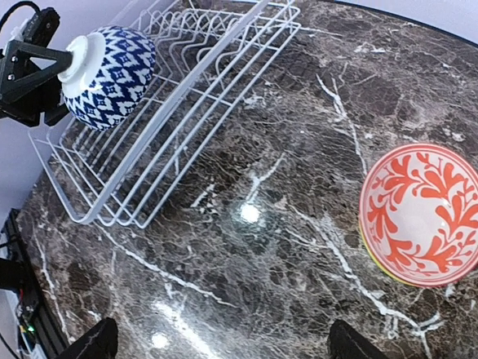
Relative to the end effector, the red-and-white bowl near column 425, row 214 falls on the right.
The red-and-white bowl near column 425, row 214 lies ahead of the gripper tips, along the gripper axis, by twelve centimetres.
